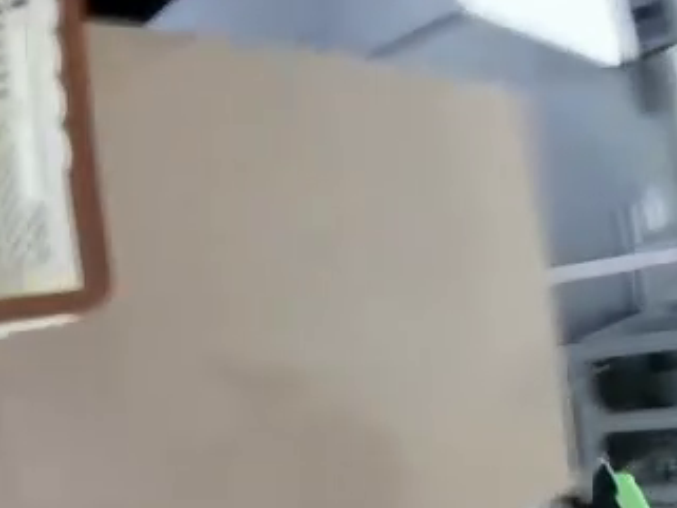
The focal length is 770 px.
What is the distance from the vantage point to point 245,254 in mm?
703

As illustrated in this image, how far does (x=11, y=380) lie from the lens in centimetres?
52.7

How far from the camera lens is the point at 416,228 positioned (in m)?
0.885

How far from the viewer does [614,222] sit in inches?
130.08

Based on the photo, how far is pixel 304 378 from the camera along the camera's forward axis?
0.732 m

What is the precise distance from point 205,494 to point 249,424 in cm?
7.8

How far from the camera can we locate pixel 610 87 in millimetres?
3505

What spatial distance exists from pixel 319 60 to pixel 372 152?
12.0 cm

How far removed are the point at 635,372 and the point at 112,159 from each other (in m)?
2.537

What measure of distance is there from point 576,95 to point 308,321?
280.3cm

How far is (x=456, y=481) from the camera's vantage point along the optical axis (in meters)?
0.870

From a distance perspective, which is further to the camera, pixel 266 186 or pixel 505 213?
pixel 505 213

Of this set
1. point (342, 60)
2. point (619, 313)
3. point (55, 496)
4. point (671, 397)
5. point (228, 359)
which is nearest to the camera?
point (55, 496)

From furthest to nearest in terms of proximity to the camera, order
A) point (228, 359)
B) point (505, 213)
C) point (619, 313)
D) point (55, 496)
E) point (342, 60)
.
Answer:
1. point (619, 313)
2. point (505, 213)
3. point (342, 60)
4. point (228, 359)
5. point (55, 496)

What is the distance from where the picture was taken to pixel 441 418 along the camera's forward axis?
86.7cm

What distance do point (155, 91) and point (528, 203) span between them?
60.7 centimetres

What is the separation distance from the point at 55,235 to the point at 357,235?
457 mm

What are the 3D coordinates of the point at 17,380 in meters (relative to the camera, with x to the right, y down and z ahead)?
(-0.239, 0.092, 0.530)

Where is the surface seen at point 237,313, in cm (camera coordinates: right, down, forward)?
(-9.2, 5.3, 68.7)

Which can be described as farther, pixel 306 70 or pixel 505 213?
pixel 505 213

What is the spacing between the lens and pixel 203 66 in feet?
2.306

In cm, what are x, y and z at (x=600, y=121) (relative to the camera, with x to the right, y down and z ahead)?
(120.5, -62.5, 336.7)
